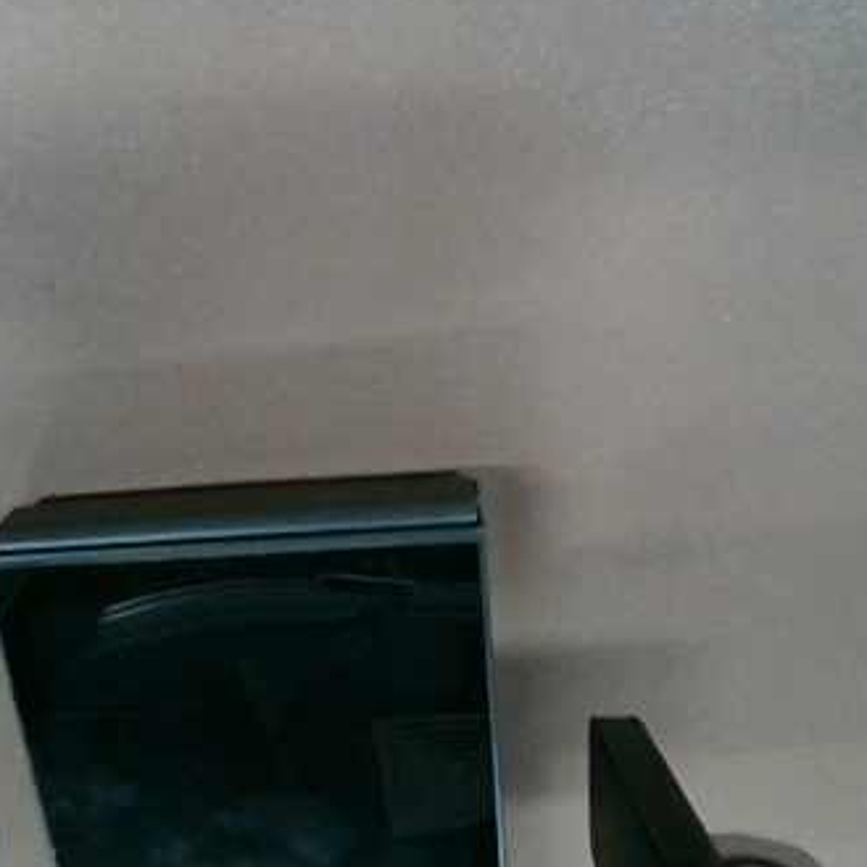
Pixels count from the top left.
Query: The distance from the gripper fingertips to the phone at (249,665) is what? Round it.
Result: around 3 centimeters
